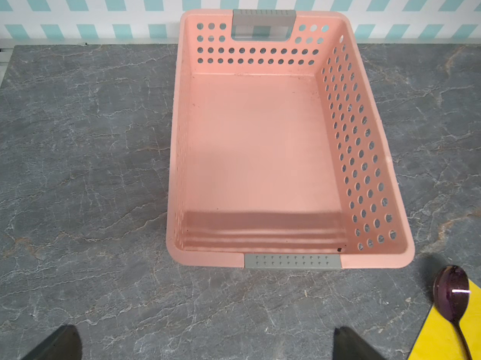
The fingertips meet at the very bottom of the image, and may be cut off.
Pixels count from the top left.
In a straight line, how far is the spoon at (452, 295) from the fingertips?
A: 10.1 centimeters
B: 54.6 centimeters
C: 31.1 centimeters
D: 17.7 centimeters
C
Could you work out how far sideways the hand needs to shift to line up with the pink basket at (360, 153)?
A: 17.8 centimeters left
B: 17.8 centimeters right
B
Forward distance along the tool axis, fingertips to the pink basket at (360, 153)?
A: 14.4 centimeters
B: 9.8 centimeters
C: 21.3 centimeters
C
